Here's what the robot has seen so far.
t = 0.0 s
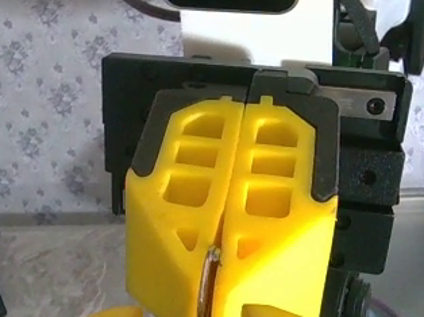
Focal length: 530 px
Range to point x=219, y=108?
148 mm

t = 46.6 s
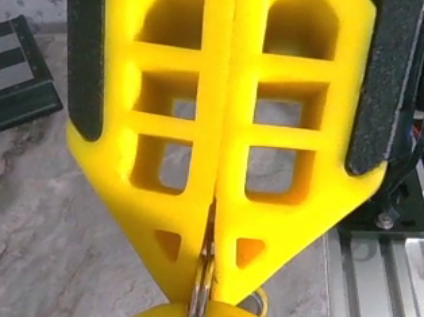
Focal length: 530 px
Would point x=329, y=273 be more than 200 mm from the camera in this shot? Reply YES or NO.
YES

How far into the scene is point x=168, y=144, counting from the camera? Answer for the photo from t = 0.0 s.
137 mm

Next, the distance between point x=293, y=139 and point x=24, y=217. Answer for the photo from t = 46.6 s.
437 mm

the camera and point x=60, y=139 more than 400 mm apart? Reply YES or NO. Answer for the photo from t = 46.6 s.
YES

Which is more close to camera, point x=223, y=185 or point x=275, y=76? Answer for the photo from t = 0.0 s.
point x=223, y=185

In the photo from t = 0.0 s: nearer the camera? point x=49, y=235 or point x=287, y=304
point x=287, y=304

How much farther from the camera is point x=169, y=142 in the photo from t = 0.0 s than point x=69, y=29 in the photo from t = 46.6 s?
57 mm

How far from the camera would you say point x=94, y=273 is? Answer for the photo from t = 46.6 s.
426 mm

